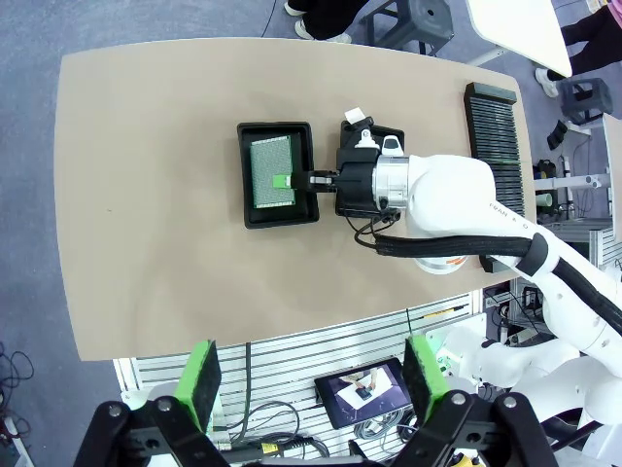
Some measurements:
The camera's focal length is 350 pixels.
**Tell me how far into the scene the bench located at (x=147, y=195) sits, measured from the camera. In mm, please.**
I'd estimate 574 millimetres.

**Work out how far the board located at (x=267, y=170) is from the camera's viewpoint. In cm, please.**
I'd say 60.6 centimetres.

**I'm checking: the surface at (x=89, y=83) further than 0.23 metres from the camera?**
yes

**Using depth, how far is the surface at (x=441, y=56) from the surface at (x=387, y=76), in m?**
I get 1.506 metres.

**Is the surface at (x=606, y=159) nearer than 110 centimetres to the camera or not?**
no

